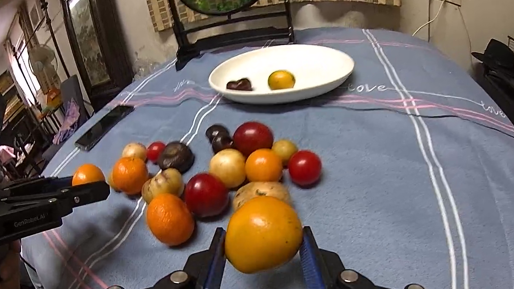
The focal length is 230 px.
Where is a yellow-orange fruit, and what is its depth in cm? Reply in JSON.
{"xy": [264, 234], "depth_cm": 9.9}
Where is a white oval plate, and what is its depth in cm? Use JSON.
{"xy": [327, 59], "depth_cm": 39.6}
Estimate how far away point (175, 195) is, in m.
0.202
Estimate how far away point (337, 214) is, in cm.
18.0
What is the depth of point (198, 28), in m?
0.566
